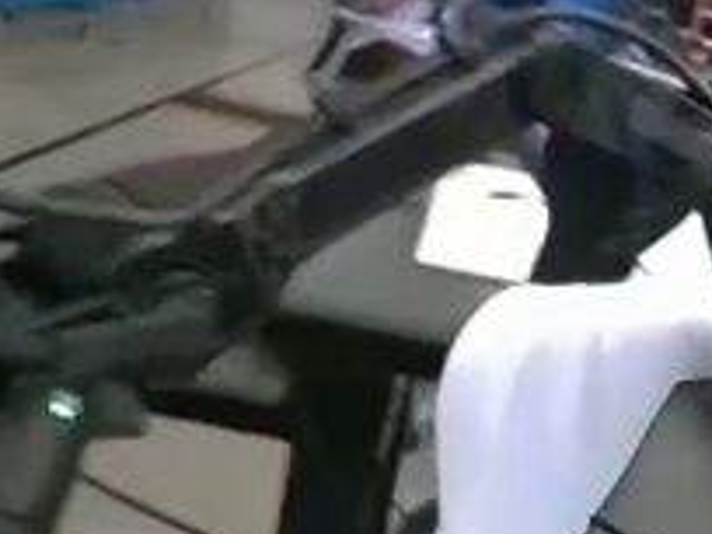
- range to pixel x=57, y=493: 404 mm.
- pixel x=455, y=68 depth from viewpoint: 481 mm.
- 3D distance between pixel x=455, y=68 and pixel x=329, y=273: 517 mm.
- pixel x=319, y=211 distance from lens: 437 mm.
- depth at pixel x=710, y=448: 85 mm.
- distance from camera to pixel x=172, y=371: 414 mm.
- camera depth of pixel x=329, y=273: 986 mm.
